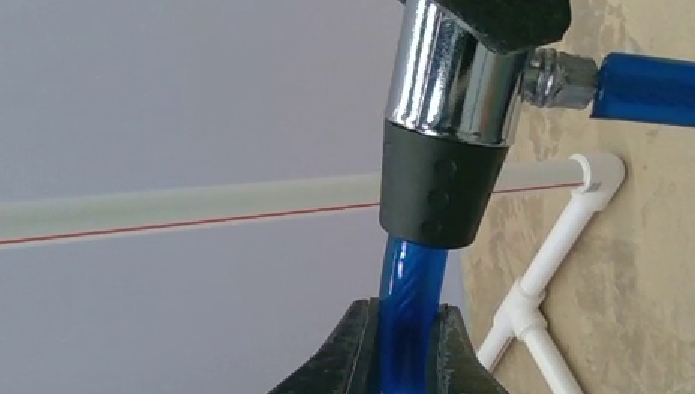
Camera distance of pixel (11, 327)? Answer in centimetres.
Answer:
66.2 cm.
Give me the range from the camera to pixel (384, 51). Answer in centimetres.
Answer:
83.1 cm.
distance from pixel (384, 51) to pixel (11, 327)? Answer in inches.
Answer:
20.0 in.
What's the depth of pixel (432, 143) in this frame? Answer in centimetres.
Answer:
10.7 cm.
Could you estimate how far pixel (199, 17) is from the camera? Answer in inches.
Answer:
29.7 in.
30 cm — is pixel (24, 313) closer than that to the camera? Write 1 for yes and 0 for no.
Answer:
0
